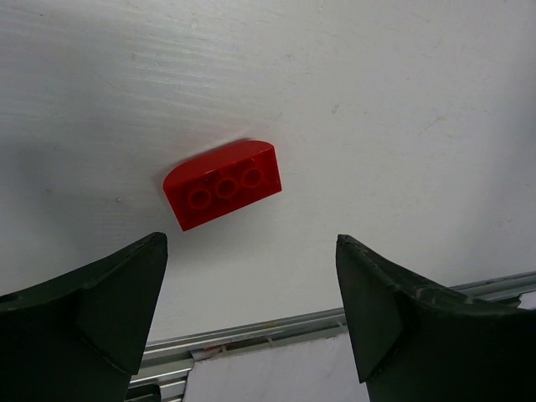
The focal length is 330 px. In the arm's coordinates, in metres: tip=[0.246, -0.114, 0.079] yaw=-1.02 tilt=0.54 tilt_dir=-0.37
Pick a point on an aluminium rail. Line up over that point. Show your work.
Aluminium rail: pixel (252, 331)
Where the gripper would land: (217, 194)
Error right in the image: about 0.031 m
Error up in the image: about -0.174 m
Image right, in the arm's axes = (cos(yaw), sin(yaw)) = (cos(-1.02), sin(-1.02)) = (0.523, -0.852)
Image up, in the arm's axes = (-sin(yaw), cos(yaw)) = (0.852, 0.523)
Move = error right * image right + error up * image up = 0.031 * (0.523, -0.852) + (-0.174) * (0.852, 0.523) = (-0.132, -0.117) m
Target = tip + move = (0.246, -0.114) + (-0.132, -0.117) = (0.114, -0.231) m
Length of the move = sqrt((-0.132)^2 + (-0.117)^2) = 0.176 m
Lined up to begin with (within 0.02 m)? 0.176 >= 0.02, so no
